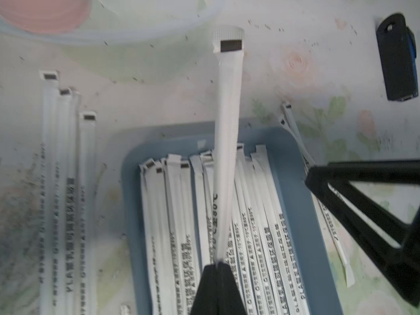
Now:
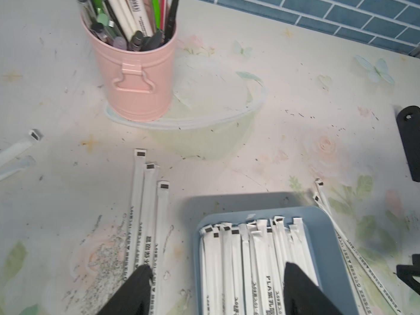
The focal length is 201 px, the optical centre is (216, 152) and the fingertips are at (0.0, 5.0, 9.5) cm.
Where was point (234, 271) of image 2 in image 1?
[185, 208]
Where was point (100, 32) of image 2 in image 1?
out of view
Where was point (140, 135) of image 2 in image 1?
[48, 53]
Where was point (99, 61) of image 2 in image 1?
out of view
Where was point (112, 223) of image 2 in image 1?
[18, 167]
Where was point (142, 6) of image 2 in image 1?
out of view
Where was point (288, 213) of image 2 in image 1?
[248, 139]
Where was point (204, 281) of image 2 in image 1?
[147, 221]
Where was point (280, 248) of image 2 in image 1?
[240, 179]
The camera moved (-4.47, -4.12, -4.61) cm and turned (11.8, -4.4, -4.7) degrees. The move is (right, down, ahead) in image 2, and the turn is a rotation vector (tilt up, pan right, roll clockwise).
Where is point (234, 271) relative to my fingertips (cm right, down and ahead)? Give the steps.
Match in image 1: (185, 208)
Lens distortion: small
With the camera's turn undone = (185, 208) rotated by (-11.8, 4.4, 4.7) degrees = (192, 253)
Parallax in x = 192 - 234 = -42 px
Pixels from centre = 192 - 216 = -24 px
Depth = (focal length · move right - pixels from centre · move ahead) / parallax = (201 · (-4.47) - (-24) · (-4.61)) / (-42) = (-898.47 - 110.64) / (-42) = -1009.11 / (-42) = 24.0 cm
Right of the camera ≈ 2.2 cm
Down from the camera ≈ 13.2 cm
Offset = (right, down, depth) - fingertips = (2.2, 13.2, 24.0) - (0.0, 5.0, 9.5) = (2.2, 8.2, 14.5) cm
If I closed now, would that point be between the fingertips? no
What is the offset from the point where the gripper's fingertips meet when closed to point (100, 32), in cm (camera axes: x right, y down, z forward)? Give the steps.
Match in image 1: out of view, so can't triangulate
Depth ≈ 18.1 cm
Right of the camera ≈ -10.4 cm
Down from the camera ≈ -10.2 cm
Offset = (right, down, depth) - fingertips = (-10.4, -10.2, 18.1) - (0.0, 5.0, 9.5) = (-10.4, -15.2, 8.6) cm
If I closed now, would that point be between the fingertips? no
